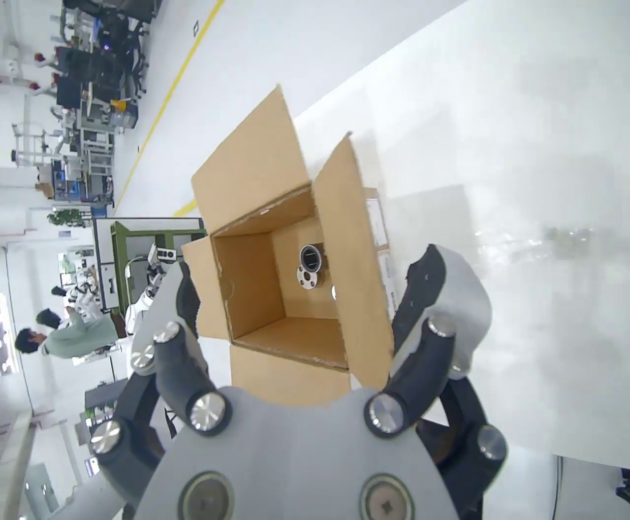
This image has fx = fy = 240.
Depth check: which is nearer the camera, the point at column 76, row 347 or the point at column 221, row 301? point at column 221, row 301
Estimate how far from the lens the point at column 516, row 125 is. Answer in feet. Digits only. 0.8
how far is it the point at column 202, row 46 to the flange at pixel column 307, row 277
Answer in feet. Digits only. 9.1
